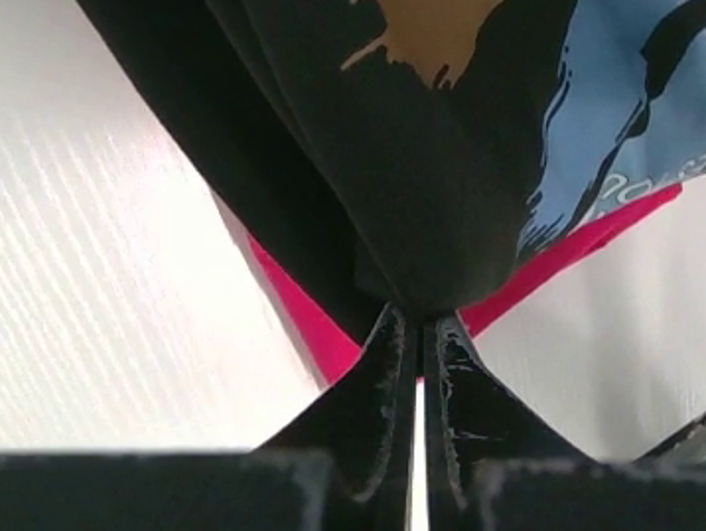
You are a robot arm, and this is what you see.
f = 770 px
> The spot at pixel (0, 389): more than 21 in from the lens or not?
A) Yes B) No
B
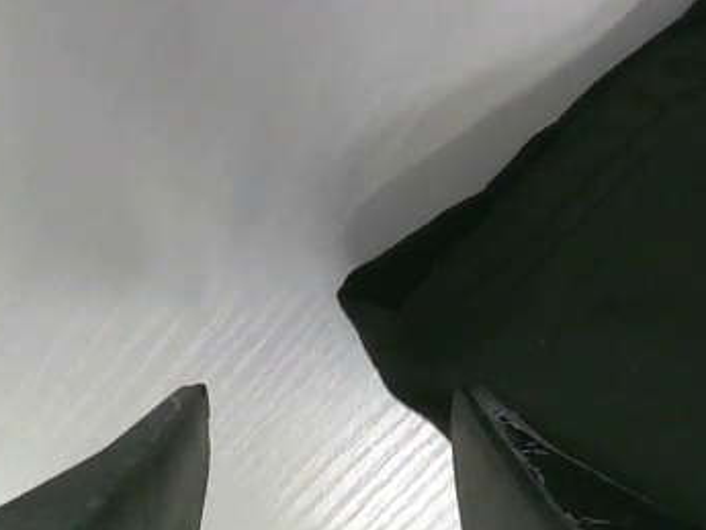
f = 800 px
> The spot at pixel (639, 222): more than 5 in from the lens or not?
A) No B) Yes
B
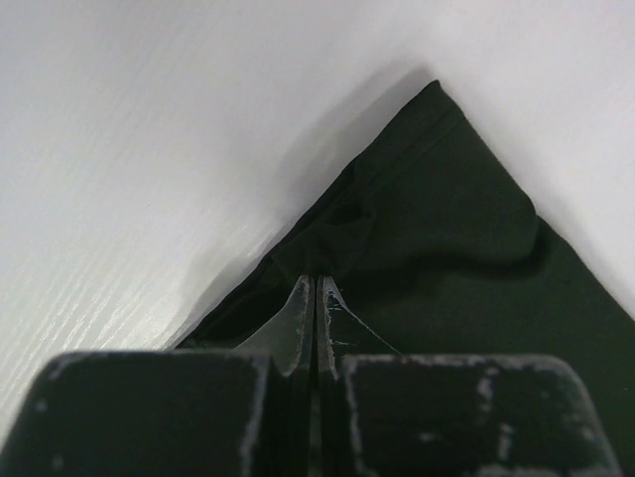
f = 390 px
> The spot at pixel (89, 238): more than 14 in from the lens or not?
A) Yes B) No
B
